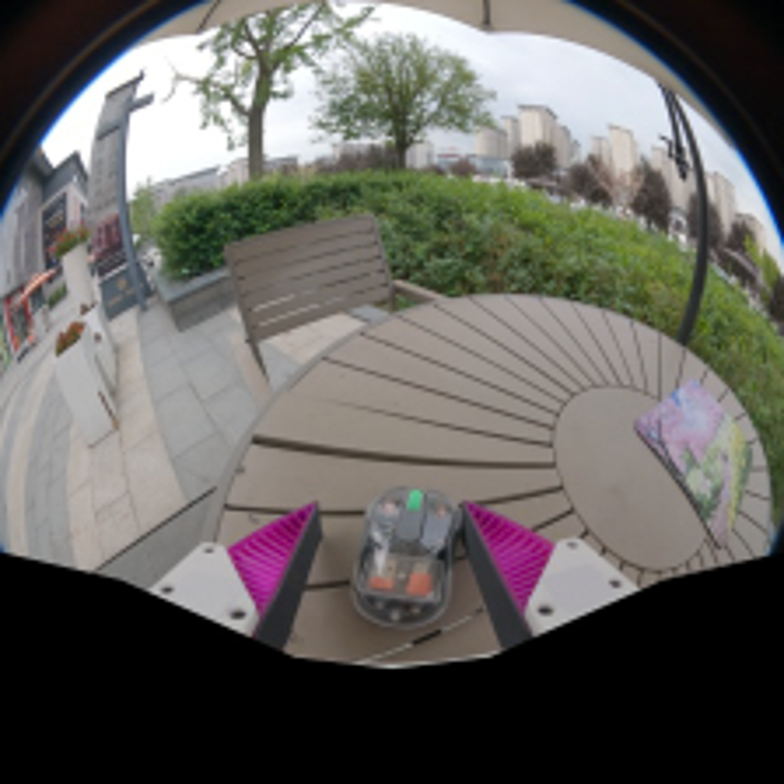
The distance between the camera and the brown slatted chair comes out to 79.9cm.
